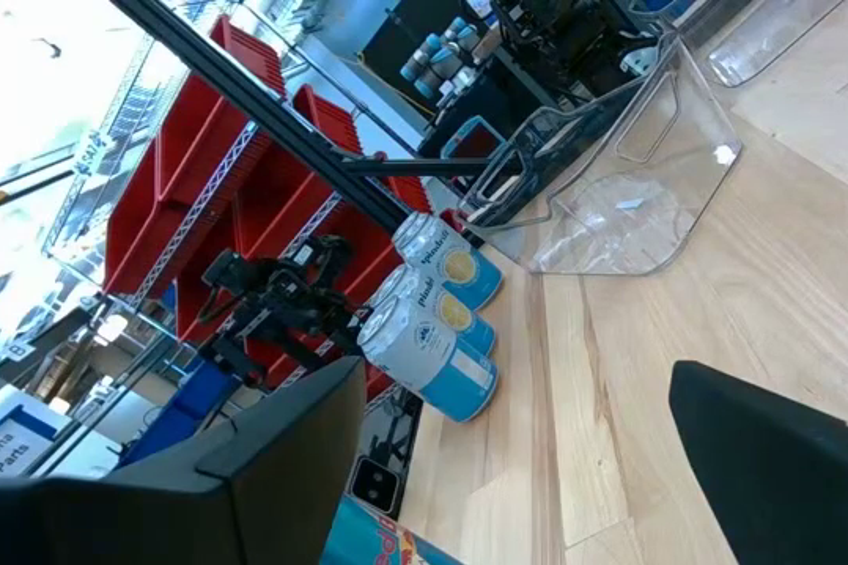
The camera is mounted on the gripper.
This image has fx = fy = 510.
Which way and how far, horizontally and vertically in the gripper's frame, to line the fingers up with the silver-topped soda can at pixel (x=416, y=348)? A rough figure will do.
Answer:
Left: 0.06m, down: 0.14m.
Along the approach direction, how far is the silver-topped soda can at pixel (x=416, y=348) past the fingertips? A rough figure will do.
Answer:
0.29m.
